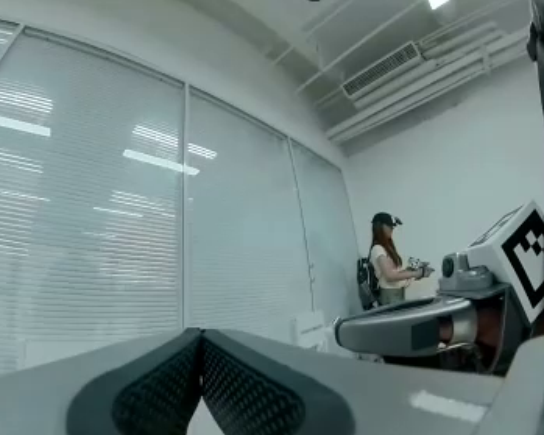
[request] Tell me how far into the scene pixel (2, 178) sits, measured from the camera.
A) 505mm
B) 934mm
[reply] A) 505mm
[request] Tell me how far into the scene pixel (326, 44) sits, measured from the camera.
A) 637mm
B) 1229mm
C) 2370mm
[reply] C) 2370mm
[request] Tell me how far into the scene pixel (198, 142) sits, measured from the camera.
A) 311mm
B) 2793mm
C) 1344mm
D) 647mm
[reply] C) 1344mm
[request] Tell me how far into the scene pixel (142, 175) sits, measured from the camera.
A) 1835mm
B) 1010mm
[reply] B) 1010mm
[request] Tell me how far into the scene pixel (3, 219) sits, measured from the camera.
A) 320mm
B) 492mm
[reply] B) 492mm
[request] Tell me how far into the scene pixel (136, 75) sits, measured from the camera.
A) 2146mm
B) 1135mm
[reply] B) 1135mm
